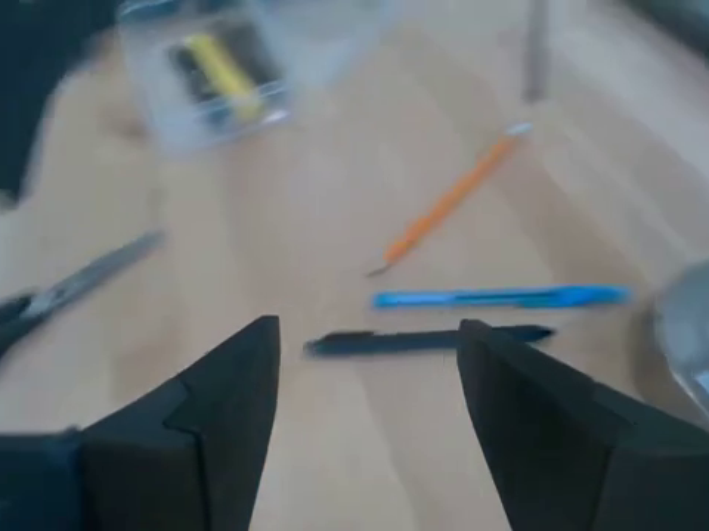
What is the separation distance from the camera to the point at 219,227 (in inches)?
13.55

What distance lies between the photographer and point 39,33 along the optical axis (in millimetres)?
170

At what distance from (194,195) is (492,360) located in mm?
322

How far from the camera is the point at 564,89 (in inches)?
16.52

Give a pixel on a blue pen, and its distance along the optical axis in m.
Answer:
(498, 300), 0.300 m

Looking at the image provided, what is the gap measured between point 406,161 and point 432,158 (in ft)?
0.07

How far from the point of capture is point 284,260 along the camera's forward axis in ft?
1.07

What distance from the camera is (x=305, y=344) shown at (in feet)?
0.95

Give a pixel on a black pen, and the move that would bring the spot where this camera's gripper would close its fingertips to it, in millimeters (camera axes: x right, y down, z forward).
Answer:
[423,342], offset (35, 27, 174)

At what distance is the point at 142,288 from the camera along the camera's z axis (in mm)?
317

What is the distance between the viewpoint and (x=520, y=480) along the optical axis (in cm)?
8.0

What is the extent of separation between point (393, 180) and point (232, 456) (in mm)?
314

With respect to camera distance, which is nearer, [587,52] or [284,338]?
[284,338]

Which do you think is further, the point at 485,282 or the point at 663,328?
the point at 485,282

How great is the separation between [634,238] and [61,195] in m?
0.43

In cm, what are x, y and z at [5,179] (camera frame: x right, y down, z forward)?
(-17.9, -4.4, 23.4)

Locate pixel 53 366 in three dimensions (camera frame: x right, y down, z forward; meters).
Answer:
(-0.187, 0.063, 0.285)

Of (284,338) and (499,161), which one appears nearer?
(284,338)

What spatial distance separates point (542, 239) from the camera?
32.8 centimetres
